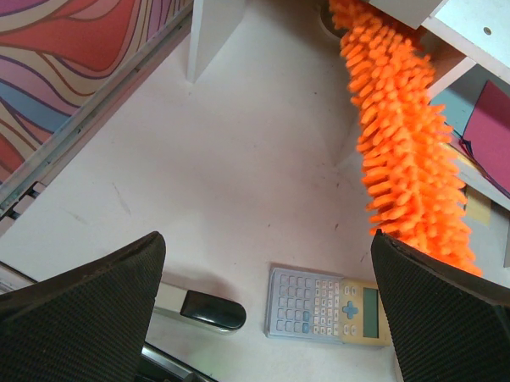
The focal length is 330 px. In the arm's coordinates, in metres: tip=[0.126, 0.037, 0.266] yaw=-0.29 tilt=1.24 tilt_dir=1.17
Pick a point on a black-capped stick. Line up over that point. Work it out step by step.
Black-capped stick: pixel (200, 307)
Where the gripper would land: (201, 288)
Error right in the picture ≈ -0.005 m
Error up in the picture ≈ -0.022 m
Picture right, in the arm's axes = (cos(yaw), sin(yaw)) = (cos(-0.29), sin(-0.29)) = (0.958, -0.286)
Picture up, in the arm's axes = (-sin(yaw), cos(yaw)) = (0.286, 0.958)
Move = error right × picture right + error up × picture up = -0.005 × (0.958, -0.286) + (-0.022) × (0.286, 0.958) = (-0.011, -0.020) m
Target = tip + move = (0.126, 0.037) + (-0.011, -0.020) = (0.115, 0.017) m
Length of the move = √((-0.011)² + (-0.020)²) = 0.023 m
Already lined up (within 0.02 m)? 0.023 ≥ 0.02, so no
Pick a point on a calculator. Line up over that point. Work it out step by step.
Calculator: pixel (330, 306)
Where the gripper would land: (201, 288)
Error right in the picture ≈ 0.155 m
Error up in the picture ≈ -0.019 m
Picture right, in the arm's axes = (cos(yaw), sin(yaw)) = (cos(-0.29), sin(-0.29)) = (0.958, -0.286)
Picture up, in the arm's axes = (-sin(yaw), cos(yaw)) = (0.286, 0.958)
Move = error right × picture right + error up × picture up = 0.155 × (0.958, -0.286) + (-0.019) × (0.286, 0.958) = (0.143, -0.063) m
Target = tip + move = (0.126, 0.037) + (0.143, -0.063) = (0.269, -0.026) m
Length of the move = √(0.143² + (-0.063)²) = 0.156 m
Already lined up (within 0.02 m)? 0.156 ≥ 0.02, so no
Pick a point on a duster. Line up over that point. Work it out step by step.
Duster: pixel (407, 140)
Where the gripper would land: (201, 288)
Error right in the picture ≈ 0.149 m
Error up in the picture ≈ 0.113 m
Picture right, in the arm's axes = (cos(yaw), sin(yaw)) = (cos(-0.29), sin(-0.29)) = (0.958, -0.286)
Picture up, in the arm's axes = (-sin(yaw), cos(yaw)) = (0.286, 0.958)
Move = error right × picture right + error up × picture up = 0.149 × (0.958, -0.286) + 0.113 × (0.286, 0.958) = (0.175, 0.066) m
Target = tip + move = (0.126, 0.037) + (0.175, 0.066) = (0.301, 0.103) m
Length of the move = √(0.175² + 0.066²) = 0.187 m
Already lined up (within 0.02 m)? 0.187 ≥ 0.02, so no
